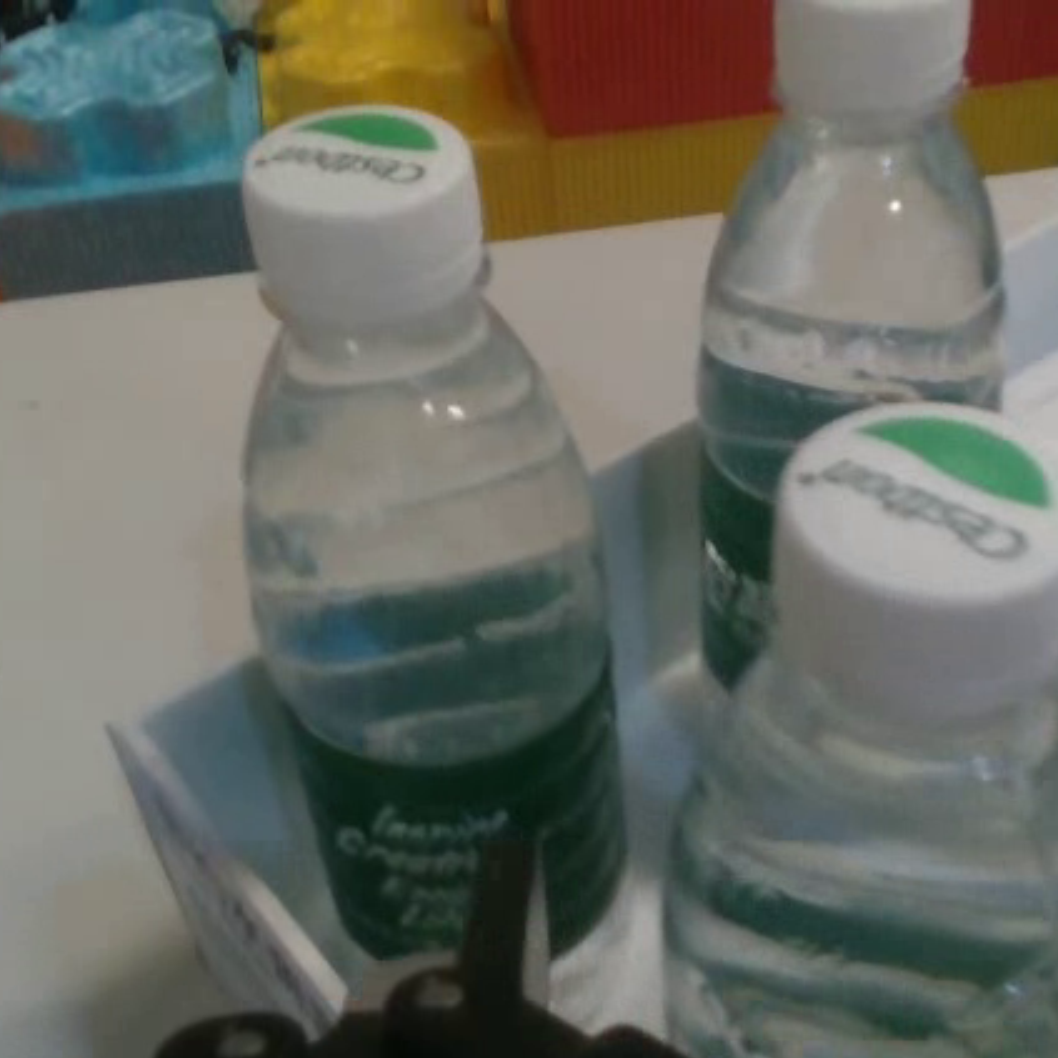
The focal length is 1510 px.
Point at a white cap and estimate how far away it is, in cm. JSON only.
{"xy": [934, 536], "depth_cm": 15.4}
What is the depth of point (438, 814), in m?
0.254
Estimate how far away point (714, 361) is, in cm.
28.7
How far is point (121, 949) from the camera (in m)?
0.340
